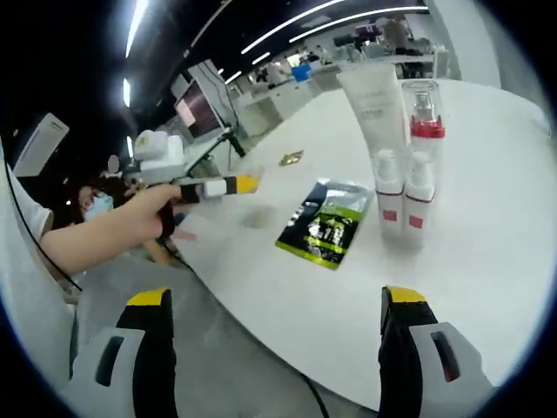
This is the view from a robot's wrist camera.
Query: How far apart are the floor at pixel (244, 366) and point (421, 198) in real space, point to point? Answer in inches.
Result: roughly 10.9 inches
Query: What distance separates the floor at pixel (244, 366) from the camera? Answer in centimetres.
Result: 17.4 centimetres from the camera.
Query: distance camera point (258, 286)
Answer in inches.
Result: Maybe 10.0 inches.
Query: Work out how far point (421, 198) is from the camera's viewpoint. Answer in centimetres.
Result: Around 12.2 centimetres.
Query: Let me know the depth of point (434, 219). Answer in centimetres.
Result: About 17.6 centimetres.
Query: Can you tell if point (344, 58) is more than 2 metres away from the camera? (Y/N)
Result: Y.
